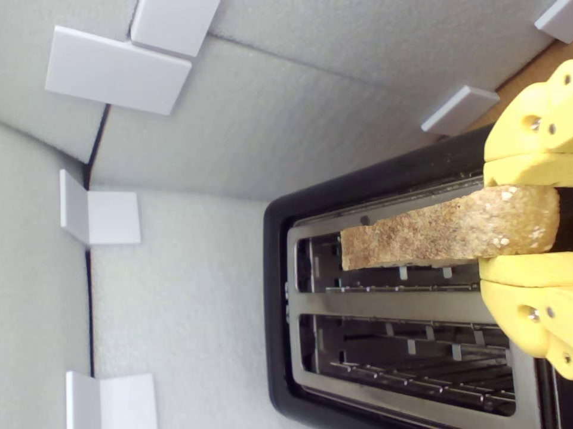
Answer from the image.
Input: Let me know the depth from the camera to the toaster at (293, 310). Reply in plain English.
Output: From the lens, the toaster at (293, 310) is about 42.5 cm away.
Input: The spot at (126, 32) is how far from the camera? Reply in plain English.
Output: From the lens, the spot at (126, 32) is about 37.8 cm away.
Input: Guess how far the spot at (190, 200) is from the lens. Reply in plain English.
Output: The range from the camera to the spot at (190, 200) is 60.6 cm.
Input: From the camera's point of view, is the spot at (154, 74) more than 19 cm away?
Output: Yes.
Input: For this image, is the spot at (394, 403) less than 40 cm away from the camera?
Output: Yes.
